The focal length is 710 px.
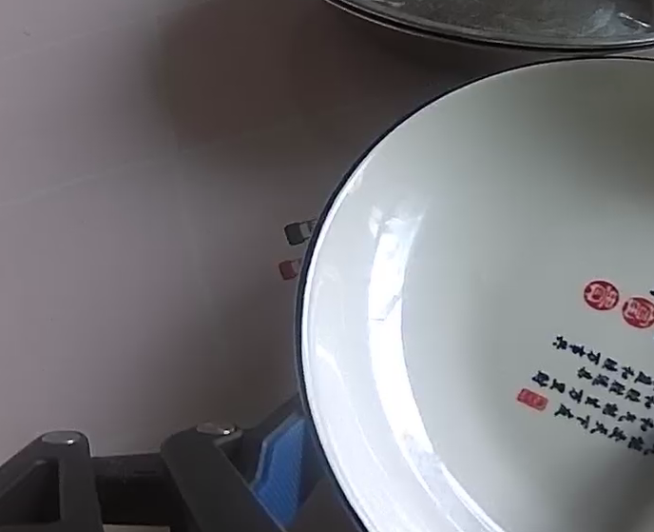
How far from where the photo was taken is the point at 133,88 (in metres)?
0.266

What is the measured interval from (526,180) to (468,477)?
87 millimetres

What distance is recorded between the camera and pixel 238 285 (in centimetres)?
20.2

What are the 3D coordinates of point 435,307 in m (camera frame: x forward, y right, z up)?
(0.176, 0.027, -0.010)

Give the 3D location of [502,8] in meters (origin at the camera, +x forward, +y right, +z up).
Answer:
(0.276, 0.070, 0.108)

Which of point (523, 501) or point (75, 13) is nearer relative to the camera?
point (523, 501)

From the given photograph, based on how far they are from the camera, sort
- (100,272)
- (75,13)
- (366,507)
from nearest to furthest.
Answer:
(366,507) < (100,272) < (75,13)

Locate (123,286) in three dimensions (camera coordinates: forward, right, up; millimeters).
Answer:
(206, -61, -7)

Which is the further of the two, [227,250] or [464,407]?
[227,250]

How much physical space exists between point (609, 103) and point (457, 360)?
0.093 m

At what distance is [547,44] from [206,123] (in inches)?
4.74

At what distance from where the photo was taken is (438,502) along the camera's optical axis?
14.5 cm

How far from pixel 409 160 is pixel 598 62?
2.76 inches

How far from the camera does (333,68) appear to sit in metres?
0.261

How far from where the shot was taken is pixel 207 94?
25.9cm

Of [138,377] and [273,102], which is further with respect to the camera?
[273,102]

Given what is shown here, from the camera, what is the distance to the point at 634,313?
6.89 inches

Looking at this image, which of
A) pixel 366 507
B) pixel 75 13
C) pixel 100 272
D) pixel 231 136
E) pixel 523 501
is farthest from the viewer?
pixel 75 13

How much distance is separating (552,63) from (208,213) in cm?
11.5

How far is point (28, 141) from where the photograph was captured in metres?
0.252

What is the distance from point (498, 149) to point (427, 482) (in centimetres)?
9.6

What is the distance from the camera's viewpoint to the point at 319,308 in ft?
0.510

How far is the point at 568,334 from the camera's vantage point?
173 mm
